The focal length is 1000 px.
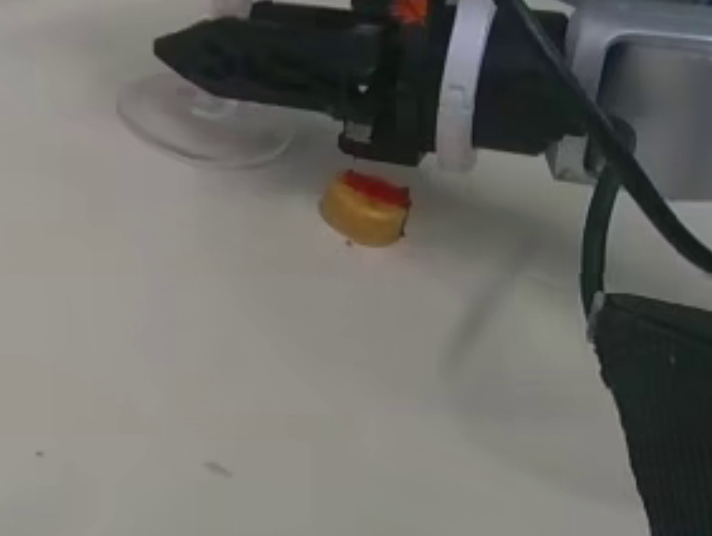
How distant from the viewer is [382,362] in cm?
31.4

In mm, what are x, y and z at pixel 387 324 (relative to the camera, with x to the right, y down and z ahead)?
(9, 18, 331)

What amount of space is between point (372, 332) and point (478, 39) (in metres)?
0.097

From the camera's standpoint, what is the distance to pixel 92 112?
366 millimetres

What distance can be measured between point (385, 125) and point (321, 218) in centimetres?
5.0

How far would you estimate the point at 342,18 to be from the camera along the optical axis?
330 millimetres

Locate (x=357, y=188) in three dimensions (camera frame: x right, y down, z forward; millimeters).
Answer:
(0, -29, 364)

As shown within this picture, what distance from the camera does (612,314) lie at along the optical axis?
10.7 centimetres

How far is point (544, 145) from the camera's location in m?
0.324

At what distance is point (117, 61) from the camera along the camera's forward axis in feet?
1.326

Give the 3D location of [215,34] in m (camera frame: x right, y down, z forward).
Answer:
(-0.048, -0.081, 0.340)

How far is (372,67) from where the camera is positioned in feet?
1.059

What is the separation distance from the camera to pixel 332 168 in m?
0.394

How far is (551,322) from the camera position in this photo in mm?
364

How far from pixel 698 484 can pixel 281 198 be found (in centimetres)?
28.7

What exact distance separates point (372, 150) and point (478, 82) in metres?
0.045
